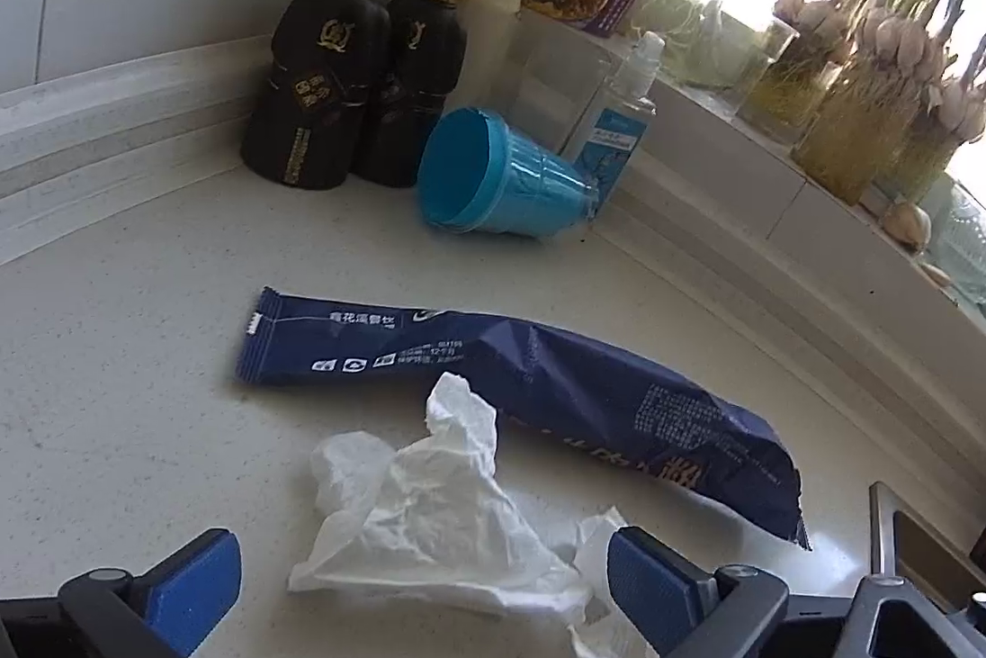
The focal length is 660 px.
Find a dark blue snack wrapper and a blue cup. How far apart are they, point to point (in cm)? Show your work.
Dark blue snack wrapper: at (596, 397), depth ≈ 25.4 cm
Blue cup: at (486, 177), depth ≈ 32.2 cm
Gap across the image ≈ 11.5 cm
Depth gap = 32.2 - 25.4 = 6.8 cm
Total distance = √(gap across the image² + depth gap²) = √(11.5² + 6.8²) = 13.4 cm
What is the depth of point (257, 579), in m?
0.187
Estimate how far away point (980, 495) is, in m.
0.366
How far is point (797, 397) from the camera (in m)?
0.391
